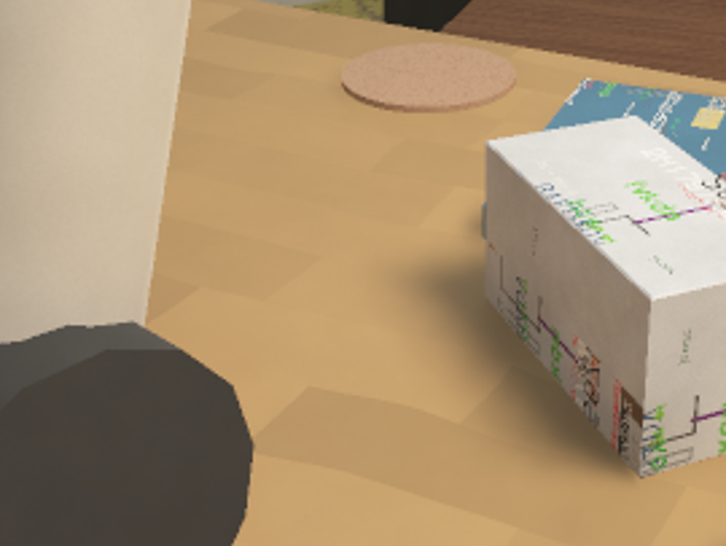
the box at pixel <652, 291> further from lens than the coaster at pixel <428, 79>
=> no
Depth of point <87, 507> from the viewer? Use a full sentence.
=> The camera's distance to point <87, 507> comes out to 26.4 cm.
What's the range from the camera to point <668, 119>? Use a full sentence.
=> The camera is separated from point <668, 119> by 68.4 cm.
